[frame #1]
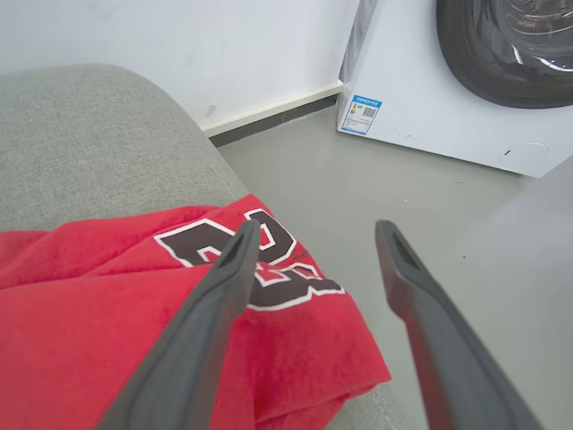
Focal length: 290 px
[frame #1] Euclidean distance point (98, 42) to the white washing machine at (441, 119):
0.73 m
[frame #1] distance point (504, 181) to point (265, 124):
0.70 m
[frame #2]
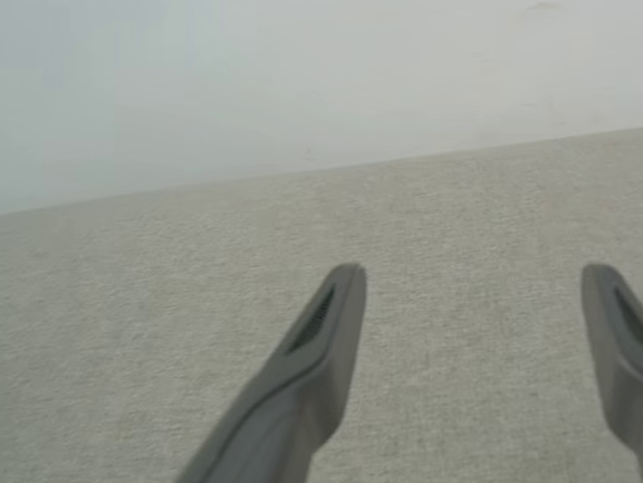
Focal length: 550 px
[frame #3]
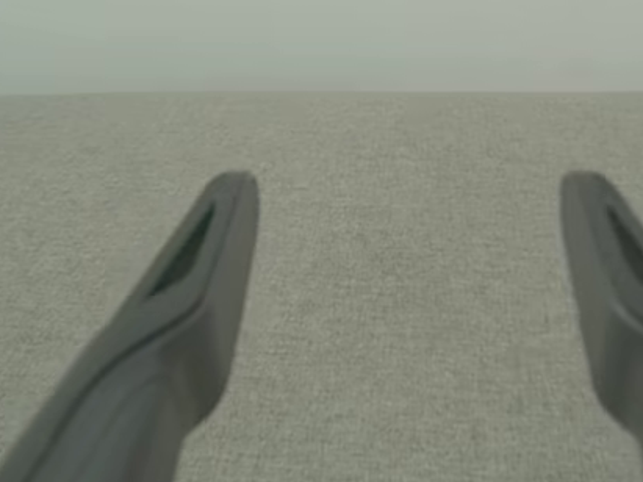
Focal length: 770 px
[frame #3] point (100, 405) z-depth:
0.08 m
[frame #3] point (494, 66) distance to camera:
0.67 m
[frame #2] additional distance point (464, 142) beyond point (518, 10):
0.09 m
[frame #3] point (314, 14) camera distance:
0.67 m
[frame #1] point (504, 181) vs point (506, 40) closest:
Point (506, 40)
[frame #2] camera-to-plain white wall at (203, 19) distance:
0.58 m
